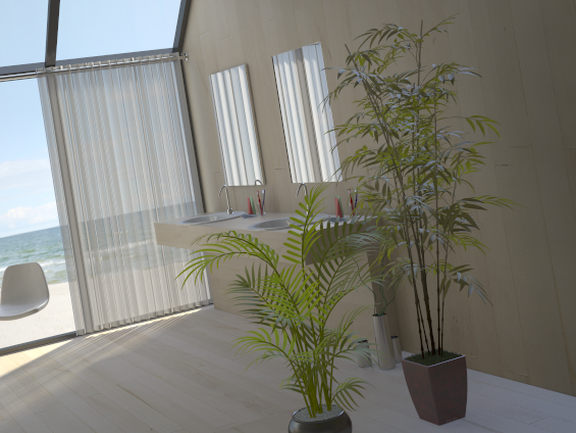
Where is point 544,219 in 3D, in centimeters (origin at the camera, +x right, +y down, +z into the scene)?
(113, 0, 411)

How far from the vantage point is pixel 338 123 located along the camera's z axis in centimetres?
545

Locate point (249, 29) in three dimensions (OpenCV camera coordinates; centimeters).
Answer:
(-27, -131, 624)

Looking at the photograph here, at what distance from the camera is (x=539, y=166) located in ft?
13.3

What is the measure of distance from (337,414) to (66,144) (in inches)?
155

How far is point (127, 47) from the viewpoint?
16956mm

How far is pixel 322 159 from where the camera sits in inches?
225

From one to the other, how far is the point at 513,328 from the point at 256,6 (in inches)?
112

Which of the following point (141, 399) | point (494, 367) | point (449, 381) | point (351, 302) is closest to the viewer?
point (449, 381)

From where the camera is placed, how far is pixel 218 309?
731cm

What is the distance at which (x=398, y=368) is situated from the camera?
4989mm

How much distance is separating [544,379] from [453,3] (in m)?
1.79

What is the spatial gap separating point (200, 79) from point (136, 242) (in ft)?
4.58

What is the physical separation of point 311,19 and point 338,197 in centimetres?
110

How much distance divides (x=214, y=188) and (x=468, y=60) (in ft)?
10.9

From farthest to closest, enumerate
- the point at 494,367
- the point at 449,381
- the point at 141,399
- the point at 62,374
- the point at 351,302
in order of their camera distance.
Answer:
the point at 62,374, the point at 351,302, the point at 141,399, the point at 494,367, the point at 449,381

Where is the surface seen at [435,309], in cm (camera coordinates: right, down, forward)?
(78, 49, 496)

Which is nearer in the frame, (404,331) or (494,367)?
(494,367)

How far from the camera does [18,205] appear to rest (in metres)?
16.6

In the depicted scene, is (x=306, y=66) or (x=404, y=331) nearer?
(x=404, y=331)

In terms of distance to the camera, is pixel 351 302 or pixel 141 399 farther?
pixel 351 302

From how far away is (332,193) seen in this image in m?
5.67

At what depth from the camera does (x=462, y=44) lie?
434 cm
